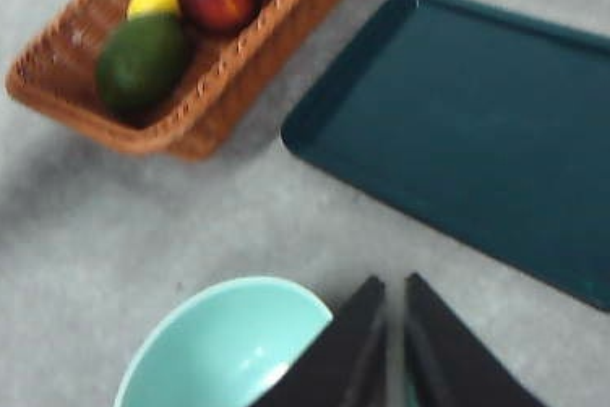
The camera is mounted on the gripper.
Could the gripper sweep through the whole right half of the photo and hit the avocado? no
If the goal is to get the avocado nearer the photo's vertical midline, should I tap its left or right side? left
